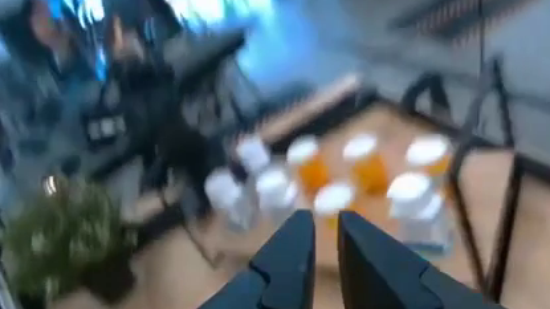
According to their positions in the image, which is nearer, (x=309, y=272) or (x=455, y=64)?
(x=309, y=272)

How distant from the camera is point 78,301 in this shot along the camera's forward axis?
0.748 m

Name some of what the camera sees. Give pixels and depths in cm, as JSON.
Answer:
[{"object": "shelf", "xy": [378, 204], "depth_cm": 54.1}]

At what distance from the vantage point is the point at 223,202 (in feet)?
1.993

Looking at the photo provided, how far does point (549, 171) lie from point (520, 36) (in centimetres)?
242.6

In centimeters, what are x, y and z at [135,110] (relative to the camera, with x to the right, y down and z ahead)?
(-17.9, -5.7, 56.1)

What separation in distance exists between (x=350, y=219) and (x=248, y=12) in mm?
4661

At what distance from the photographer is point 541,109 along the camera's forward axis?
1.933 m

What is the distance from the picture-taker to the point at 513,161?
19.67 inches

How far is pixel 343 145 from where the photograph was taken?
30.42 inches

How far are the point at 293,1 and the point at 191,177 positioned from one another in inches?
168.13

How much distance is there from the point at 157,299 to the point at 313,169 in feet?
1.026

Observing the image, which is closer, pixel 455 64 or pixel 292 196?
pixel 292 196

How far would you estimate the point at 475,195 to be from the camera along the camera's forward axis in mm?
481

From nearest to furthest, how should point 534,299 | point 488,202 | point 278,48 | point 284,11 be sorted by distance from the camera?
point 534,299
point 488,202
point 278,48
point 284,11

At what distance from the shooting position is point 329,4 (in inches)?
173.93

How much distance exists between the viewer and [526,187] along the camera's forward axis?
51.4 cm

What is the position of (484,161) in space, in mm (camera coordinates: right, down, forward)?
(256, 8, 517)
